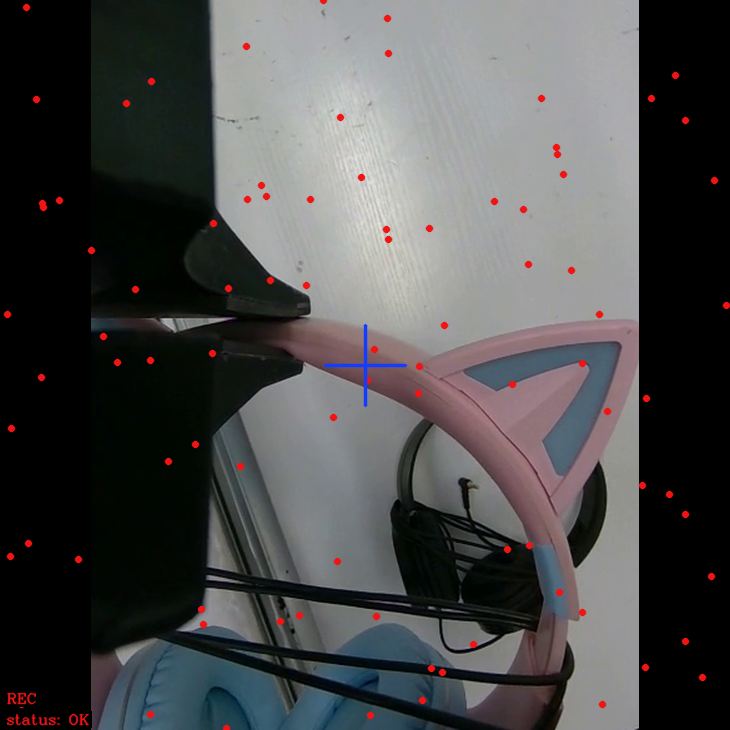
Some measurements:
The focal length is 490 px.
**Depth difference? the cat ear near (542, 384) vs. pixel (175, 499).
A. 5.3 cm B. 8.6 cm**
B

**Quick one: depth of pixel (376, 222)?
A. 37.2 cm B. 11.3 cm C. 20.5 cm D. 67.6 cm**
A

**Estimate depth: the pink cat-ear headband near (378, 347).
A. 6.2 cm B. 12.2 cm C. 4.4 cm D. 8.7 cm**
B

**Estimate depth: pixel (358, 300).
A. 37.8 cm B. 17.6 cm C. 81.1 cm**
A

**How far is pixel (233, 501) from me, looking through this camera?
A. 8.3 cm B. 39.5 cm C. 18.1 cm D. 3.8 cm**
B

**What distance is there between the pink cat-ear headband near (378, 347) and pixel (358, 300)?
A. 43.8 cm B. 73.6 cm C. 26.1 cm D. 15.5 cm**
C

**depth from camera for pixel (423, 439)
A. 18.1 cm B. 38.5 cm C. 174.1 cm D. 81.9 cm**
B

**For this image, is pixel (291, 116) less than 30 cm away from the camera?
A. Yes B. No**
B

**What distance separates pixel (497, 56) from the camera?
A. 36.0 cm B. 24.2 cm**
A

